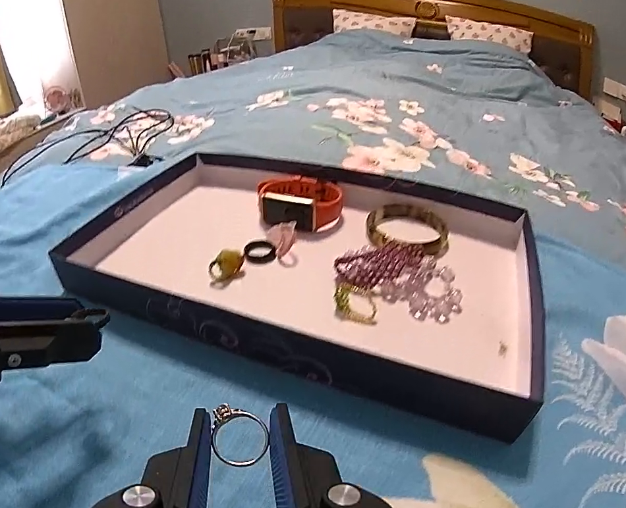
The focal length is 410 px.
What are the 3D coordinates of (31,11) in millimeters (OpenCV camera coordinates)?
(-1632, -1672, 1779)

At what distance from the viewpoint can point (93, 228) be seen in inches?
10.53

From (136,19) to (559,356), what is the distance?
3019mm

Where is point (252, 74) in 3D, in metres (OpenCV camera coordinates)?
(-0.187, -0.650, 1.345)

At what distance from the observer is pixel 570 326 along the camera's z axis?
0.728 feet

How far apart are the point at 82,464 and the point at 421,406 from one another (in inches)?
6.19

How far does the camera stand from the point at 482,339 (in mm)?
214

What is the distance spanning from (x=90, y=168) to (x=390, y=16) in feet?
6.47

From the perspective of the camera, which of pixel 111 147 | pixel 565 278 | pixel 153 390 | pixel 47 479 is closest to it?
pixel 47 479

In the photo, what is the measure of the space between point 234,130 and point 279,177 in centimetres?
35.2

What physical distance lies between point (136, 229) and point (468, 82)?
4.844ft

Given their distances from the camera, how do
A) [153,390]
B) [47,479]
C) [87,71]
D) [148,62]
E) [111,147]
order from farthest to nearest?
[148,62] > [87,71] > [111,147] > [153,390] > [47,479]

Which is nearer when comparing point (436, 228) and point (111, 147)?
point (436, 228)

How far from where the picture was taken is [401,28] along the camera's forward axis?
181.7 centimetres

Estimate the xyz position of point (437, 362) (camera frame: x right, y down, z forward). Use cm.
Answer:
(6.7, 5.4, 19.9)

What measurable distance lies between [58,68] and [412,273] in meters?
2.71

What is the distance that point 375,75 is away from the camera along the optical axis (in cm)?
117.6

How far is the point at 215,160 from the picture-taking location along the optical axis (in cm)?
37.0

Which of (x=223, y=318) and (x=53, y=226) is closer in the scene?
(x=223, y=318)

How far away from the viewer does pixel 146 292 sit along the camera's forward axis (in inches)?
8.00

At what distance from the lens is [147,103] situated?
1136 millimetres

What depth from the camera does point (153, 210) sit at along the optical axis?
0.33m

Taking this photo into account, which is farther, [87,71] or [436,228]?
[87,71]
